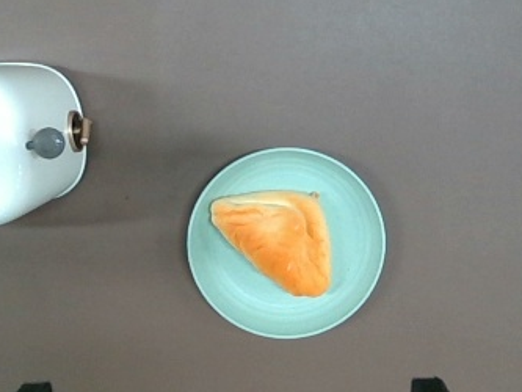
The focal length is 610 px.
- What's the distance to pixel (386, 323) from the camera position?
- 651 mm
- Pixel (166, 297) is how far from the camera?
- 650 mm
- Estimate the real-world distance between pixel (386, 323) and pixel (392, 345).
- 26 mm
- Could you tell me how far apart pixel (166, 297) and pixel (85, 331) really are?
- 97 mm
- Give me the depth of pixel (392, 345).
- 655 mm
